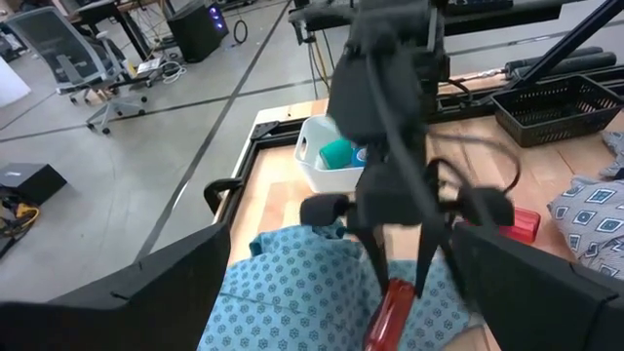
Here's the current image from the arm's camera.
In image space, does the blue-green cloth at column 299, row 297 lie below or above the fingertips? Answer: below
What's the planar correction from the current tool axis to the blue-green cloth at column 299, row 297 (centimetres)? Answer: 2.6 to the left, 17.3 down
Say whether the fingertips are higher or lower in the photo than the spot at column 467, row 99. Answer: lower
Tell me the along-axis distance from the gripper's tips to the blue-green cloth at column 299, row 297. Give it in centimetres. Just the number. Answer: 16.9
